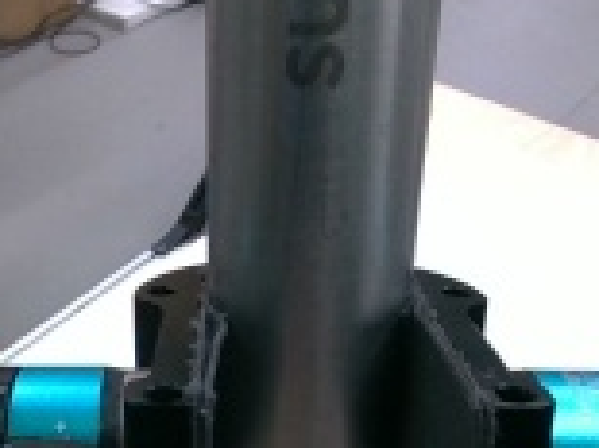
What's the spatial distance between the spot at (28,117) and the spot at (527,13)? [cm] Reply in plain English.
Measured point to point, the spot at (28,117) and the spot at (527,13) are 147 cm apart.

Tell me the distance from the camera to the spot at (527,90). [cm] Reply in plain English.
From where the picture was taken, the spot at (527,90) is about 220 cm away.

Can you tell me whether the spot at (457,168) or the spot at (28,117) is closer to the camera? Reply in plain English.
Comparing the spot at (457,168) and the spot at (28,117), the smaller distance from the camera belongs to the spot at (457,168).

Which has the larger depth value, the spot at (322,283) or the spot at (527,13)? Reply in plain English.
In this photo, of the spot at (322,283) and the spot at (527,13), the more distant one is the spot at (527,13).

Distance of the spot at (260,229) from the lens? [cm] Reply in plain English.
Seen from the camera, the spot at (260,229) lies at a depth of 8 cm.

